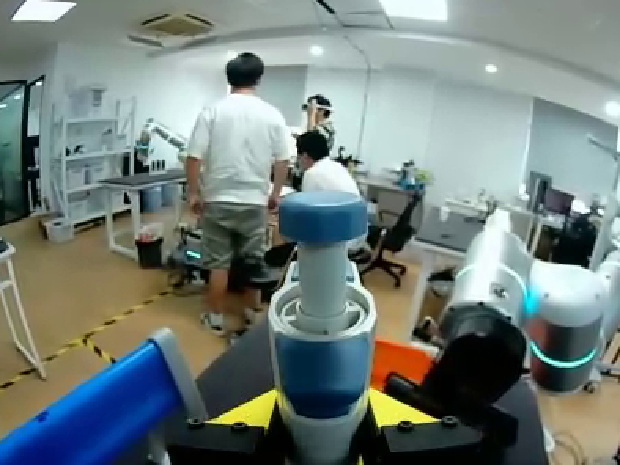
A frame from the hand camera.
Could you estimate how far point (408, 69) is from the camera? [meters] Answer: The depth is 4.61 m.
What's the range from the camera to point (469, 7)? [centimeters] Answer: I'd say 217 cm.
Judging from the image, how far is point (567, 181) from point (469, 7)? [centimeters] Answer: Close to 352 cm.
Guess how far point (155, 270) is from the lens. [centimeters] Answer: Point (155, 270) sits about 278 cm away.
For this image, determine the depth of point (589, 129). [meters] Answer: Close to 3.77 m.
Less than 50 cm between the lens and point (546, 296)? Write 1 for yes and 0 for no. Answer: 1
